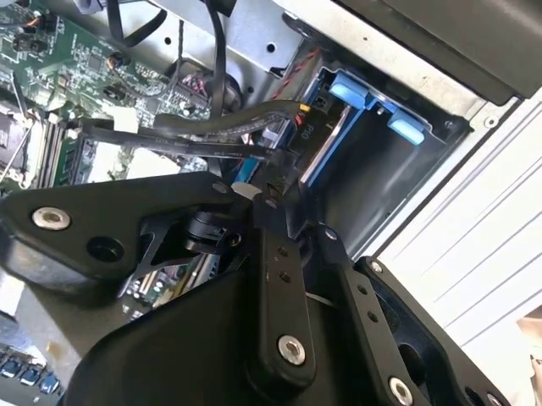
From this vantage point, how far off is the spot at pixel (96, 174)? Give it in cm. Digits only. 34.5
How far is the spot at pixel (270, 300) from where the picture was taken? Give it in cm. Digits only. 7.5
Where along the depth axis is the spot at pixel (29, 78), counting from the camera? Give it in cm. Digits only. 30.6
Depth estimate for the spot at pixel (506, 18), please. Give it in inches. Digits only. 4.6
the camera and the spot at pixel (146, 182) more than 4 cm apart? yes
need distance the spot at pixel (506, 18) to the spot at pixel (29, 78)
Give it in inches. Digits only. 14.3
